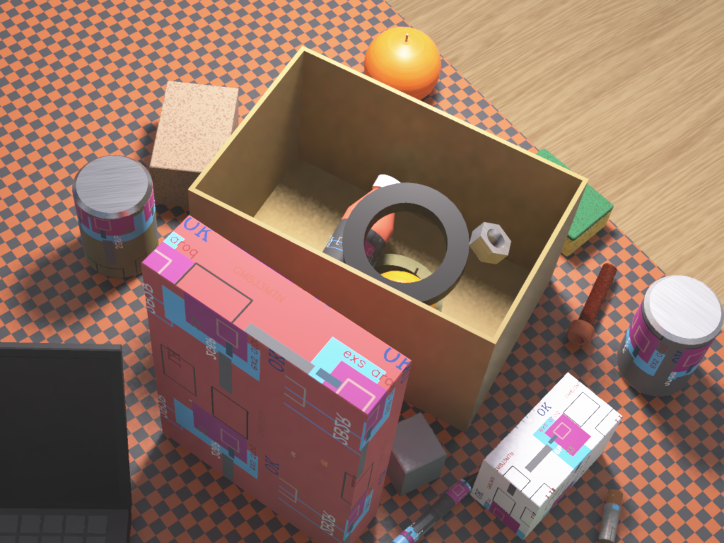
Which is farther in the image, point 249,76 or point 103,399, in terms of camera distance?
point 249,76

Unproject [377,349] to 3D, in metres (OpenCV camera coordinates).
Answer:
(0.011, 0.056, 0.900)

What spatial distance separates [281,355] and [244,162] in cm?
35.0

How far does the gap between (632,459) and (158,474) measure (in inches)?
17.34

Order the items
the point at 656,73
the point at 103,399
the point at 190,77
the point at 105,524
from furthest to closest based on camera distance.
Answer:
the point at 656,73
the point at 190,77
the point at 105,524
the point at 103,399

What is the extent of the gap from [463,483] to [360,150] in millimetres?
354

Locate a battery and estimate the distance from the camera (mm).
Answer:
[610,516], 1138 mm

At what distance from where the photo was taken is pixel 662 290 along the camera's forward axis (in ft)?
3.803

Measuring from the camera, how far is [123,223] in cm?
116.9

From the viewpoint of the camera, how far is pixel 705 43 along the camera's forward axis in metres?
2.544

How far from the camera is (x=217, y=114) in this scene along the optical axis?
50.79 inches

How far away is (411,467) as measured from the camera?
110.7cm

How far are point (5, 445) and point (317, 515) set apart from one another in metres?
0.268

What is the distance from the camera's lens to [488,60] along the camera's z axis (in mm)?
2474

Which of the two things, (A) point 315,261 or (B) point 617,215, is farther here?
(B) point 617,215

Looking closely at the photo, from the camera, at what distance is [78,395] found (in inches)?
40.31

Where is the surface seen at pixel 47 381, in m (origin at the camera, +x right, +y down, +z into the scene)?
(-0.253, 0.088, 1.013)

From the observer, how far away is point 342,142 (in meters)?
1.283
